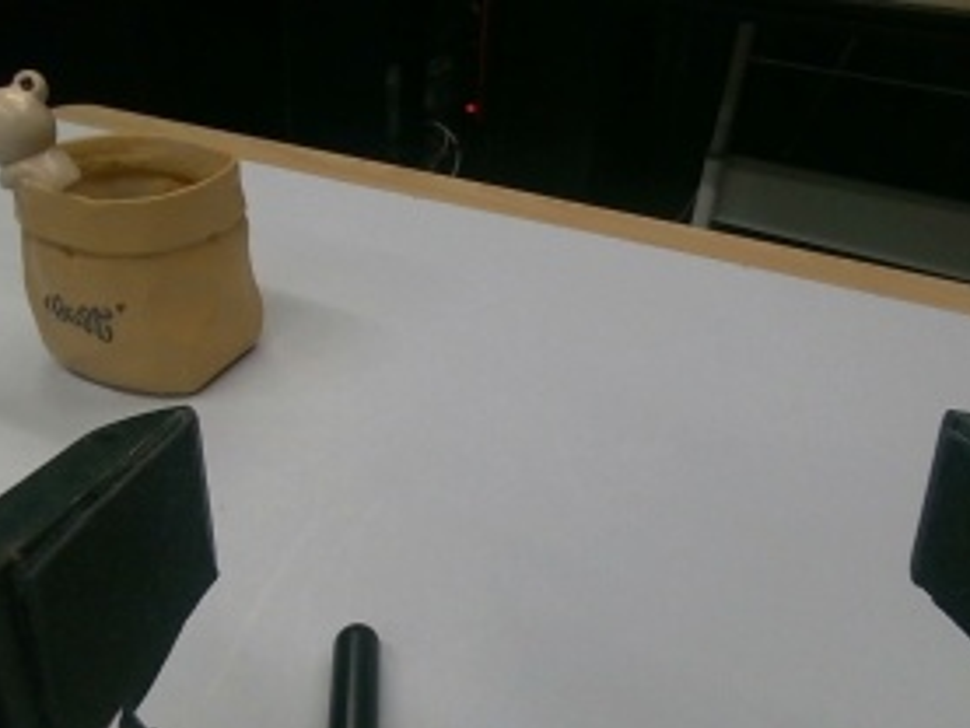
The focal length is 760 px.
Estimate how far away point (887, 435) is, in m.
0.287
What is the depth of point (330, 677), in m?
0.192
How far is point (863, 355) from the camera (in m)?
0.334
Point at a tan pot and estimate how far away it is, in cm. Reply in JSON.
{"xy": [141, 288], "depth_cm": 25.8}
